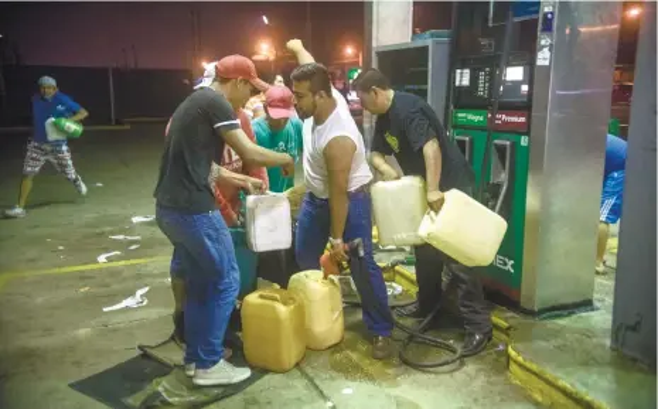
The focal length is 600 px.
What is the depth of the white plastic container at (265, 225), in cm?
366.0
